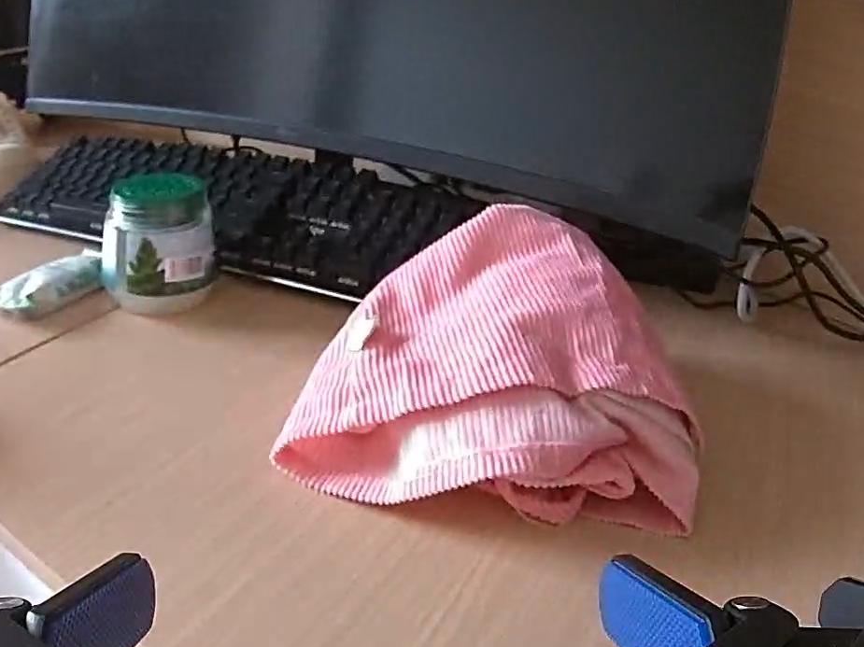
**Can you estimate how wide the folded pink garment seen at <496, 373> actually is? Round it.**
18 cm

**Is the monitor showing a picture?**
No, the screen is dark.

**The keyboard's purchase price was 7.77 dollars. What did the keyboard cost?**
7.77 dollars.

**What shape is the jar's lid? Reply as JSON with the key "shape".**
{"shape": "round"}

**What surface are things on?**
A light wooden desk.

